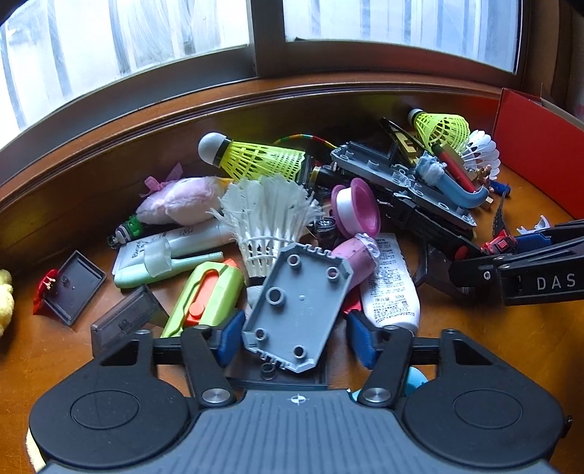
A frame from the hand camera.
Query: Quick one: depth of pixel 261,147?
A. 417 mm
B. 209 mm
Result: B.
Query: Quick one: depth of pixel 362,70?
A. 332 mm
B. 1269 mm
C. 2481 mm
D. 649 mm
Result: A.
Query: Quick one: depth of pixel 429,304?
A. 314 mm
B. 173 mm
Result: B.
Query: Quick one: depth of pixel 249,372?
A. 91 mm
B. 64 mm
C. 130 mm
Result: C.
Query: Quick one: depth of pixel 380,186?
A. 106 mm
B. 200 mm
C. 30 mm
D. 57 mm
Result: B.
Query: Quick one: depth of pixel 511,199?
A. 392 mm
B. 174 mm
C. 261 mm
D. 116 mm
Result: C.
